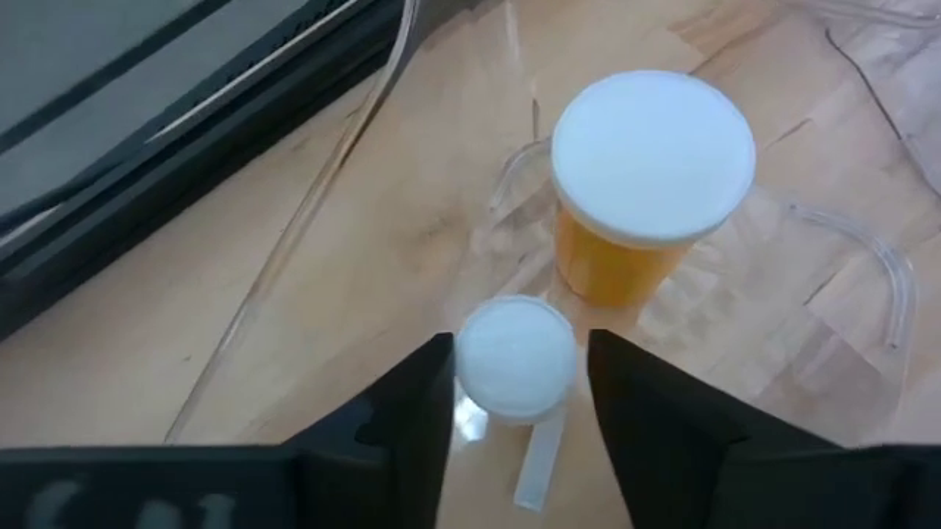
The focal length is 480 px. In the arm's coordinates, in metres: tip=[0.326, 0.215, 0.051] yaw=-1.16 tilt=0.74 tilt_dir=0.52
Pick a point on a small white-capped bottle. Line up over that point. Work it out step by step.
Small white-capped bottle: pixel (515, 357)
Going straight down, the gripper lands at: (518, 352)
Error right in the image ≈ -0.001 m
Error up in the image ≈ -0.002 m
Image right, in the arm's axes = (cos(yaw), sin(yaw)) = (cos(-1.16), sin(-1.16)) = (0.399, -0.917)
Image up, in the arm's axes = (-sin(yaw), cos(yaw)) = (0.917, 0.399)
Move = error right × image right + error up × image up = -0.001 × (0.399, -0.917) + (-0.002) × (0.917, 0.399) = (-0.002, 0.000) m
Target = tip + move = (0.326, 0.215) + (-0.002, 0.000) = (0.324, 0.215) m
Distance to move = √((-0.002)² + 0.000²) = 0.002 m
Lined up before the move (within 0.02 m)? 0.002 < 0.02, so yes
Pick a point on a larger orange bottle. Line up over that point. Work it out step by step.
Larger orange bottle: pixel (647, 185)
Going straight down, the gripper lands at: (518, 352)
Error right in the image ≈ 0.031 m
Error up in the image ≈ 0.036 m
Image right, in the arm's axes = (cos(yaw), sin(yaw)) = (cos(-1.16), sin(-1.16)) = (0.399, -0.917)
Image up, in the arm's axes = (-sin(yaw), cos(yaw)) = (0.917, 0.399)
Move = error right × image right + error up × image up = 0.031 × (0.399, -0.917) + 0.036 × (0.917, 0.399) = (0.045, -0.014) m
Target = tip + move = (0.326, 0.215) + (0.045, -0.014) = (0.371, 0.201) m
Distance to move = √(0.045² + (-0.014)²) = 0.047 m
Lined up before the move (within 0.02 m)? 0.047 ≥ 0.02, so no
